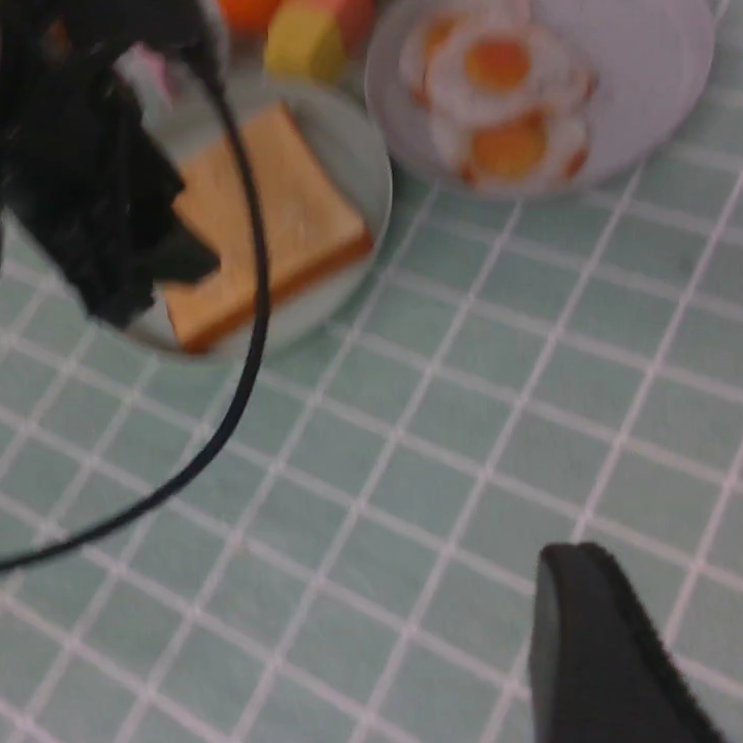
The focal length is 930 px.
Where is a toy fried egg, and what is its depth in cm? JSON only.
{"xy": [506, 73], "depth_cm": 52.6}
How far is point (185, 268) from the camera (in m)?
0.42
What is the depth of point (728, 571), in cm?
39.2
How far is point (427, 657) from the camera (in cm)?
40.9
